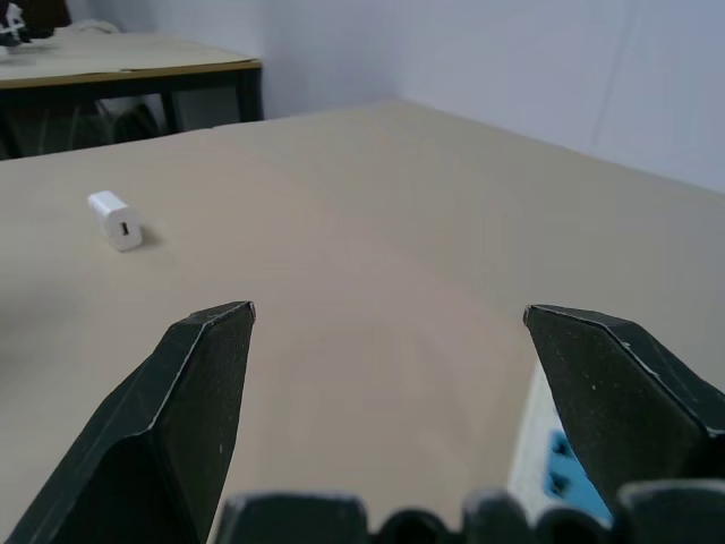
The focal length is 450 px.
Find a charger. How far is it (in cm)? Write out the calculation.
Position in the image: (114, 218)
Endpoints: (102, 227), (132, 210)
Apparent span = √((132 − 102)² + (227 − 210)²) = 34 px
True span ≈ 2.9 cm
Depth = focal length × true span / apparent span = 450 × 2.9 / 34 = 38.4 cm
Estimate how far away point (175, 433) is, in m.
0.06
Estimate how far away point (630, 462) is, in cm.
6.9
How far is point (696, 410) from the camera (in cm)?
5.9
